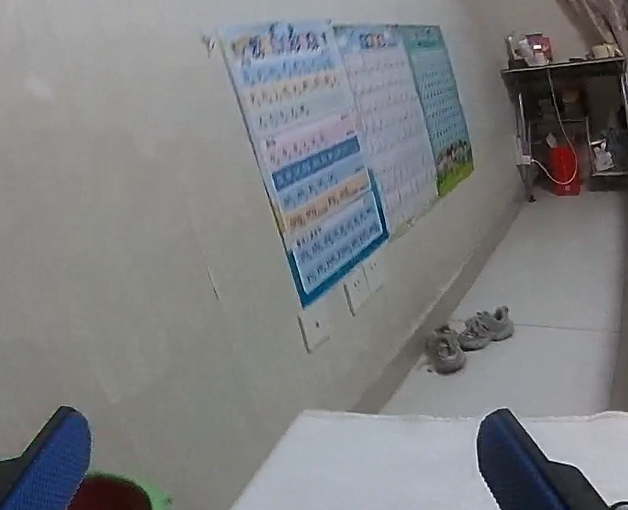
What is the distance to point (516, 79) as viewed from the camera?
2.42 m

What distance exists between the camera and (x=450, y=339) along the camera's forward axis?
133.0cm

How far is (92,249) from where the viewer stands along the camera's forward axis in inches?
25.40

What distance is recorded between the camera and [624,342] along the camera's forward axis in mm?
1157

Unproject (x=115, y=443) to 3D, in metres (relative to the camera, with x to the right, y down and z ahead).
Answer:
(-0.305, 0.289, 0.656)

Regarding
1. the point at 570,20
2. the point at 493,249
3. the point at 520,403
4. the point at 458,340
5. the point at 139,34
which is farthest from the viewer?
the point at 570,20

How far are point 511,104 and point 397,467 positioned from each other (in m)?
2.46

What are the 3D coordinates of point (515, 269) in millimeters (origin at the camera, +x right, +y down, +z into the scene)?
(796, 50, 1779)

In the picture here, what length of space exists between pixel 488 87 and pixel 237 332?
182.1 centimetres

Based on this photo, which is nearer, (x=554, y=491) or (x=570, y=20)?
(x=554, y=491)

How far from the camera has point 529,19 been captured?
94.30 inches

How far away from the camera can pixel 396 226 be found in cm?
132.9

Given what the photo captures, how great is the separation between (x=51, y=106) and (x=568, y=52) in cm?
275.0

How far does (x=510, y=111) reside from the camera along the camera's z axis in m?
2.39

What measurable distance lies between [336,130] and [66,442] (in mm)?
1083

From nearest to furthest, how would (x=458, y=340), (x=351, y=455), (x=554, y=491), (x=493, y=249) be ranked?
(x=554, y=491), (x=351, y=455), (x=458, y=340), (x=493, y=249)

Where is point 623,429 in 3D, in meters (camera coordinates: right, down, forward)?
(0.310, 0.166, 0.381)

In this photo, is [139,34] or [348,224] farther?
[348,224]

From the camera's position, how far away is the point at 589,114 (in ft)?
7.86

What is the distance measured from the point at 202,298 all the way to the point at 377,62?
0.86 m

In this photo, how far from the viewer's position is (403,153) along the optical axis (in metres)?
1.38

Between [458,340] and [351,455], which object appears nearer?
[351,455]

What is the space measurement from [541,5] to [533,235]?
1.44 metres
